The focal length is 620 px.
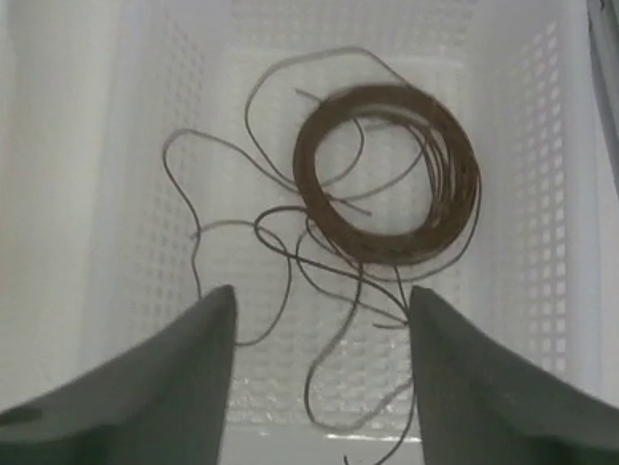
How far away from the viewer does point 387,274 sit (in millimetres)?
423

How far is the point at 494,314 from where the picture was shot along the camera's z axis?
0.409 m

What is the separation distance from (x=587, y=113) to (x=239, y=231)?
23.0cm

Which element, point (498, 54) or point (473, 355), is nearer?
point (473, 355)

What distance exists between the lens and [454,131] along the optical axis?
0.434 m

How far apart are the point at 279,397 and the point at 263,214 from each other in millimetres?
123

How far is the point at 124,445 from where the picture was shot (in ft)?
0.235

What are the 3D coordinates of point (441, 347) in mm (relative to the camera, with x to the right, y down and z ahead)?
(23, 20, 108)

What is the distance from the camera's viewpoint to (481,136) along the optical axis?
44.0 centimetres

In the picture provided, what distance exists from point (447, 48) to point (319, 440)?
0.951 feet

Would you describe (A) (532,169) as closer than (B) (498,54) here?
Yes

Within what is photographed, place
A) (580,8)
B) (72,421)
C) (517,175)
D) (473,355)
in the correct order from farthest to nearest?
(517,175)
(580,8)
(473,355)
(72,421)

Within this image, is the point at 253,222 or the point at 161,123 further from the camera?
the point at 253,222

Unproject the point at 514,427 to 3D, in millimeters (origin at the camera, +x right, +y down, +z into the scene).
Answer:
(24, 23, 71)

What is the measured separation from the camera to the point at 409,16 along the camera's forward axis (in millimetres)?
430

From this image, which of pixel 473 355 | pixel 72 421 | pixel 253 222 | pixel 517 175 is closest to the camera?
pixel 72 421

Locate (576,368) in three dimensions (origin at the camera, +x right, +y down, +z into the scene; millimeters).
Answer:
(140, 71, 321)

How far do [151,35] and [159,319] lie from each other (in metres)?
0.167

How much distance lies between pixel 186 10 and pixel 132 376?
344 millimetres

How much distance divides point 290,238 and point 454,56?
0.181 m

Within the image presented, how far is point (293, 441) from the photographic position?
40.1 cm

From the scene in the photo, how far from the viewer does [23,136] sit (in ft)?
1.440

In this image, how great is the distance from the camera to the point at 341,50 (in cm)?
45.4
